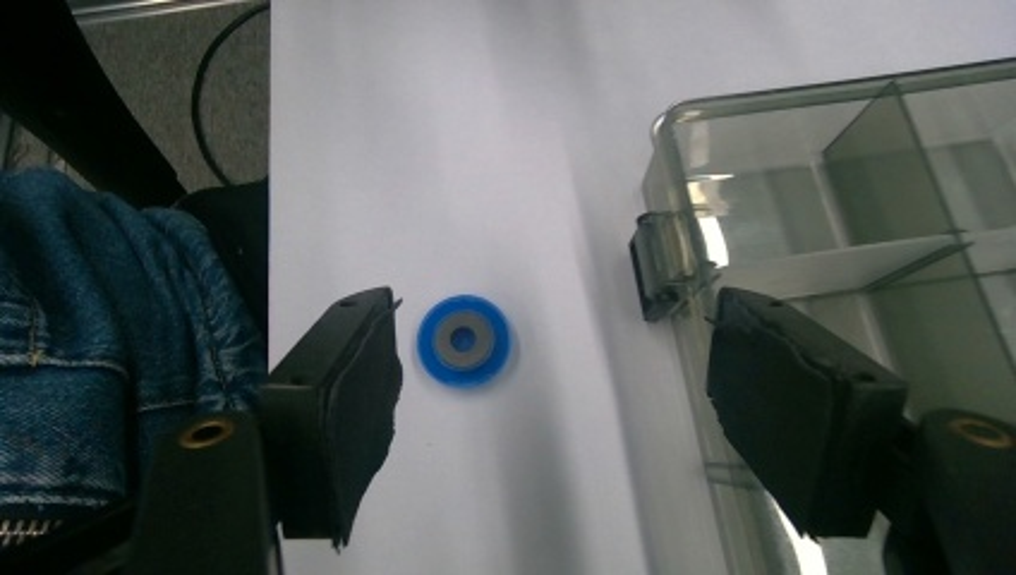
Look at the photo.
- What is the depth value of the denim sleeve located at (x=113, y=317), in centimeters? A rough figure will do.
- Around 19 centimeters
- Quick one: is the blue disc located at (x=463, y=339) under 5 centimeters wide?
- Yes
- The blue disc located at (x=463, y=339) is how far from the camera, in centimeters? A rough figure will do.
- Around 16 centimeters
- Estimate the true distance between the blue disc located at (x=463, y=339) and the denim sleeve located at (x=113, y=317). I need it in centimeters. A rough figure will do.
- Around 14 centimeters
